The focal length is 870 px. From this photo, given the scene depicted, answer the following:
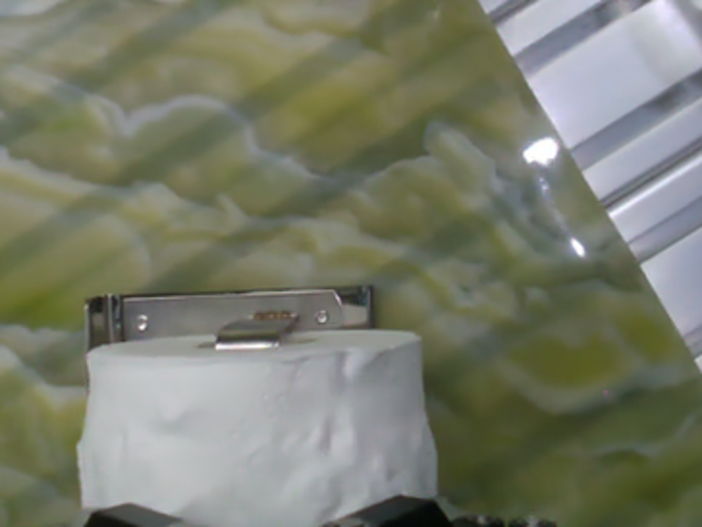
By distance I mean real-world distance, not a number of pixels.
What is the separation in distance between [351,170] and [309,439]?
145 mm

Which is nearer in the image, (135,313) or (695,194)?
(135,313)

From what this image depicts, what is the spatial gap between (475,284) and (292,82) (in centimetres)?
9.9

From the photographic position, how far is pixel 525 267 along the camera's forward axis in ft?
1.060

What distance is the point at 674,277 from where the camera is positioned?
0.328 metres

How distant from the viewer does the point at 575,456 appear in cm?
32.4

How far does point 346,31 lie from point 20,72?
119 millimetres

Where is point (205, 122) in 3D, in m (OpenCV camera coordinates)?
(-0.053, -0.051, 0.314)

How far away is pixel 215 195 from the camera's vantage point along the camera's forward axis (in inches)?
12.37

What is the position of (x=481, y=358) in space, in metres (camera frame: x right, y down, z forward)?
(0.047, 0.034, 0.321)

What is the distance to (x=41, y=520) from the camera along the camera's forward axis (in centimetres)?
30.9

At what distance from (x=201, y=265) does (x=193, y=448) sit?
13.1 centimetres

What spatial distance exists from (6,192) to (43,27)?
6.1 cm

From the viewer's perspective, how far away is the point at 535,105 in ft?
1.063

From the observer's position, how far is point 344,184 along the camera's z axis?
0.318 meters

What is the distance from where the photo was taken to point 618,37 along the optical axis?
32.7 centimetres

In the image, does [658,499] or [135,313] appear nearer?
[135,313]

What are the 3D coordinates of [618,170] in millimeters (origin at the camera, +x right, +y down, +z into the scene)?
(97, -34, 327)

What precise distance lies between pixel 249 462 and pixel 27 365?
0.152m

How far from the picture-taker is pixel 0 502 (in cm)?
30.7
